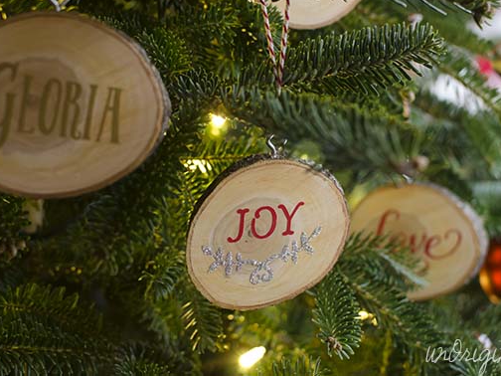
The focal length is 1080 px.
1. How wide is the joy ornament seen at (266, 233) where the fingers would close on it?
The estimated width of the joy ornament seen at (266, 233) is 85 mm.
